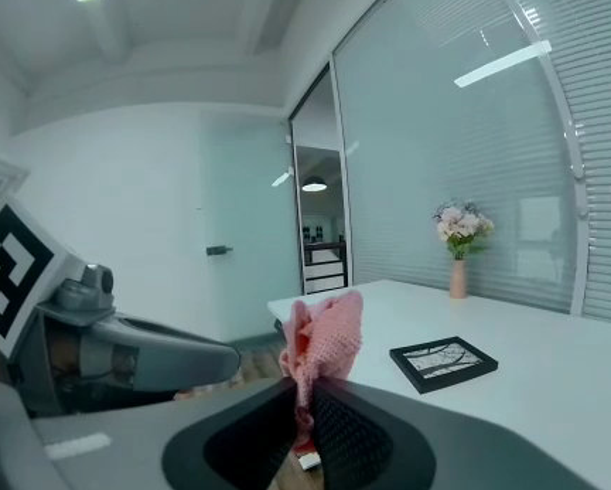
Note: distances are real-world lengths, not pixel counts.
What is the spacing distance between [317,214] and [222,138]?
1531 millimetres

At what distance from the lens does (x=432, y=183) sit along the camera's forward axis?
2.503 ft

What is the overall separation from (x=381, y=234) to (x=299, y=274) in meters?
1.189

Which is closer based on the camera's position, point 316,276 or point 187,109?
point 187,109

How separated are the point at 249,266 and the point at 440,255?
1.566 metres

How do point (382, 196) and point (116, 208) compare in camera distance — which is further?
point (116, 208)

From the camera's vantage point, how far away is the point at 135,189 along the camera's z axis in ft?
5.110

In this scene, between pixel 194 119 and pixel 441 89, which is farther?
pixel 194 119

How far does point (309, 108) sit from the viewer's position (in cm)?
193.0

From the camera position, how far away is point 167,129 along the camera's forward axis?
5.458ft

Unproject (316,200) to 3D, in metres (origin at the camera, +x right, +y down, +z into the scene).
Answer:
(0.146, -0.618, 2.939)

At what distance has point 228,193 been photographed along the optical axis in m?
1.862

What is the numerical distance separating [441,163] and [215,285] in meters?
1.824

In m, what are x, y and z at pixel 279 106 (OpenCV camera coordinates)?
(-0.270, -1.456, 2.072)

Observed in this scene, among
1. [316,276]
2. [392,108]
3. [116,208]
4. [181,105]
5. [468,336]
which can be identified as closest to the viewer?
[468,336]

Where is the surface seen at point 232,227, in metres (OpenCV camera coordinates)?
(-0.652, -0.166, 1.866)

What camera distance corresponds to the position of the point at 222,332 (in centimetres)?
178.8

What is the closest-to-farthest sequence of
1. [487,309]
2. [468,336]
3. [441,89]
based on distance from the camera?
[468,336] → [487,309] → [441,89]

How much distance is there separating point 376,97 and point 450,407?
4.101 feet

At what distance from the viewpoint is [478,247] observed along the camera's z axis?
570mm

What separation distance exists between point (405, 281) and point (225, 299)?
4.997 ft

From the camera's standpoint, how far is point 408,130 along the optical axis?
2.741ft

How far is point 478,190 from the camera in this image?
595 mm
